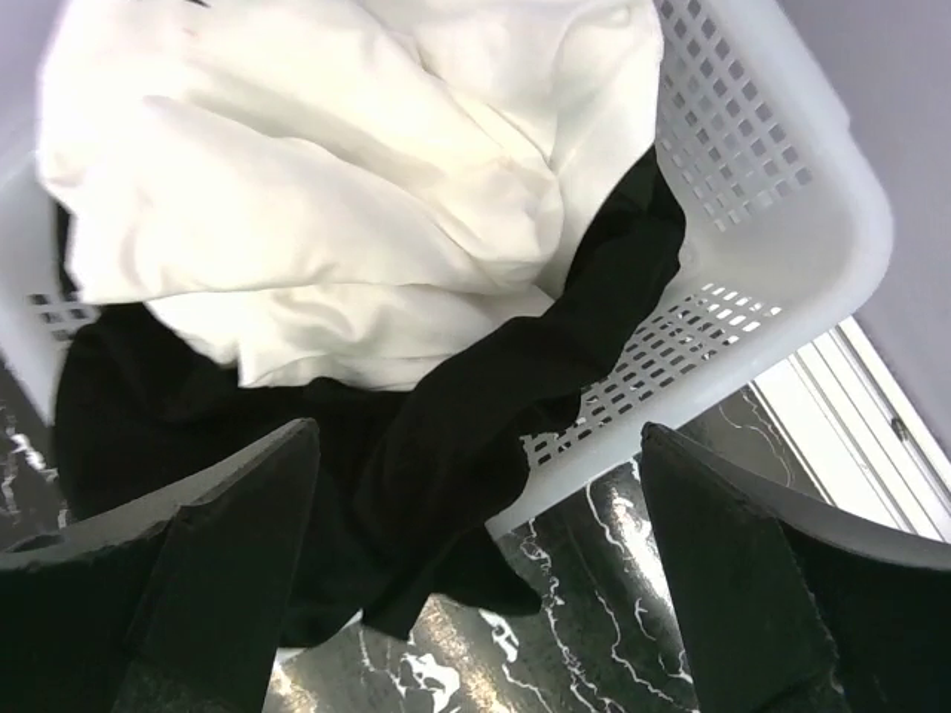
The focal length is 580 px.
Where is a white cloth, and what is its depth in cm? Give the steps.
Location: (335, 186)
Endpoints: (54, 194), (607, 194)
Size in the image = 607 - 54 = 553 px
Real size: about 23.4 cm
Depth = focal length * real size / size in the image = 580 * 23.4 / 553 = 24.5 cm
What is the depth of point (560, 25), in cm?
23.0
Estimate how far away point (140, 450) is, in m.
0.257
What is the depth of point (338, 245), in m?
0.226
